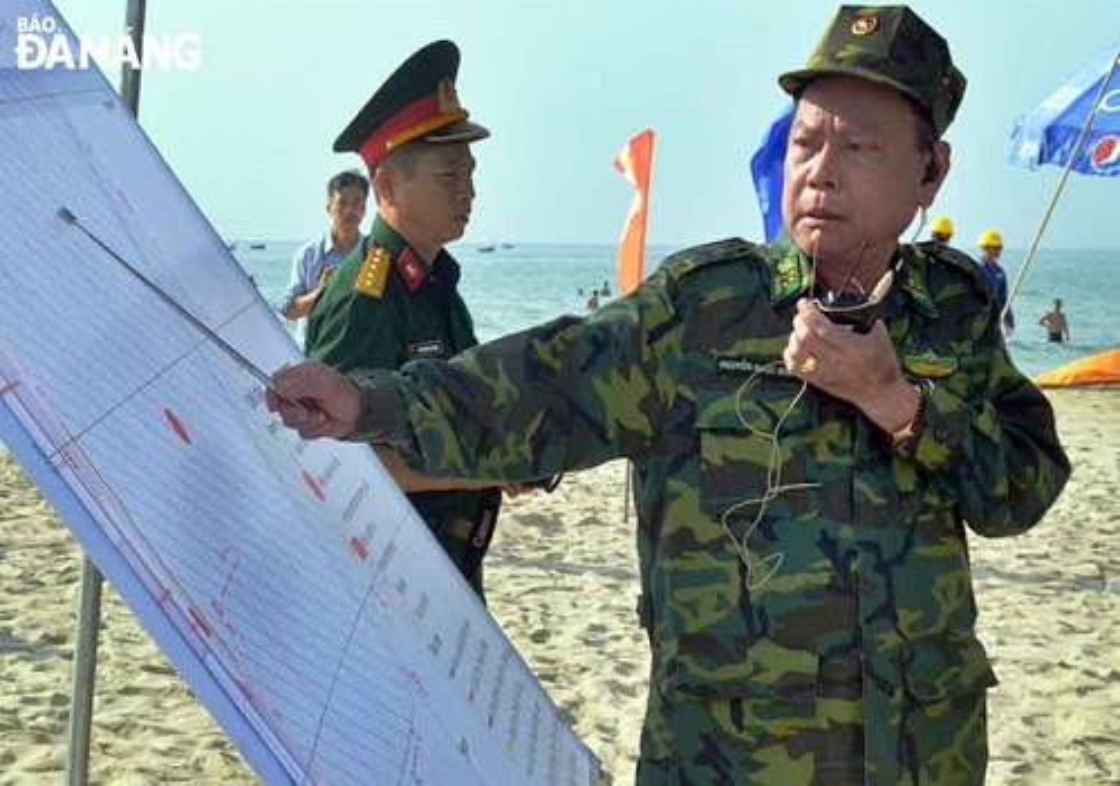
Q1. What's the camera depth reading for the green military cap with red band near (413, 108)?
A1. 3.3 meters

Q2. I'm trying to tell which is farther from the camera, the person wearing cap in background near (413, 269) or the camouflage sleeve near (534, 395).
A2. the person wearing cap in background

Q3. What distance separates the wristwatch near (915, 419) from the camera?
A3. 2.1 meters

